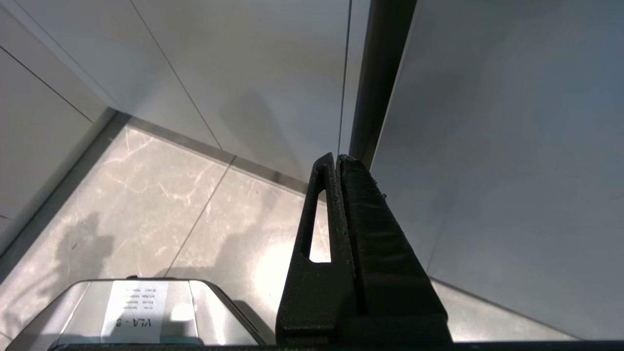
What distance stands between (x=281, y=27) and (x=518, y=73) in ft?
0.837

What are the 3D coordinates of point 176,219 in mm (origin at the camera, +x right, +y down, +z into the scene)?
(-375, 117, 869)

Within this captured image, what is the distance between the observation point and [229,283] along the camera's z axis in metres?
0.801

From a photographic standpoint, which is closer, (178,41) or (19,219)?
(178,41)

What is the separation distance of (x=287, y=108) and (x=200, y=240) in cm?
51.6

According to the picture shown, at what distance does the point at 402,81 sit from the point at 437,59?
34 millimetres

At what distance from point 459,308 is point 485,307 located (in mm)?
59

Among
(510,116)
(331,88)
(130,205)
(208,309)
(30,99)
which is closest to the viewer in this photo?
(510,116)

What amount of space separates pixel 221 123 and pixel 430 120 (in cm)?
50.6

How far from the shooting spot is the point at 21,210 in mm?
782

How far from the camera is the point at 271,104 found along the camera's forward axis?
51.3 cm

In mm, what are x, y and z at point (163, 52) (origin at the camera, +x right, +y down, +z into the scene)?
(-243, -205, 511)

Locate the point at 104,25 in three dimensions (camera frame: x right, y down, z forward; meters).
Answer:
(-0.343, -0.251, 0.512)

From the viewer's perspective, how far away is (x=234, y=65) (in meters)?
0.459

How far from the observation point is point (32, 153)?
756 millimetres

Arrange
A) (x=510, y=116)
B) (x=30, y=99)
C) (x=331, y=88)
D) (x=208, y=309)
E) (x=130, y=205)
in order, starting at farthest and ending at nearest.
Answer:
(x=130, y=205) > (x=30, y=99) > (x=208, y=309) > (x=331, y=88) > (x=510, y=116)

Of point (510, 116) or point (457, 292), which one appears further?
point (457, 292)

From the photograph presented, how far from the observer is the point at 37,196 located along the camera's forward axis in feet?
2.666

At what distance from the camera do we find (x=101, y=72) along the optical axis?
2.282 feet

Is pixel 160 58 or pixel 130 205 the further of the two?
pixel 130 205

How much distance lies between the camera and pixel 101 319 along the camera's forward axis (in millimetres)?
533

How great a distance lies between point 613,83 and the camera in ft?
0.561

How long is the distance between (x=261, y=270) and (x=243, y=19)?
61.7 centimetres
